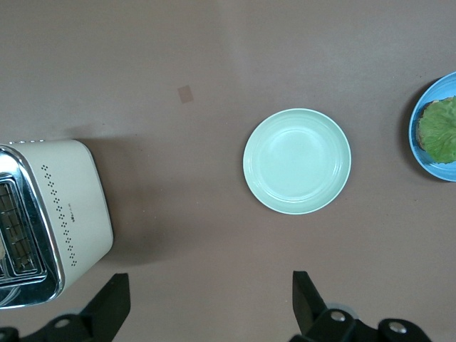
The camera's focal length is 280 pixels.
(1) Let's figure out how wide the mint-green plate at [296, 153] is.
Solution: Close to 20.1 cm.
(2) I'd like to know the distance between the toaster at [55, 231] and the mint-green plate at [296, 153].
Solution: That's roughly 42.5 cm.
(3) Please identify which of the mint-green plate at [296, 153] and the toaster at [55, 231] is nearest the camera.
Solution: The toaster is the nearer one.
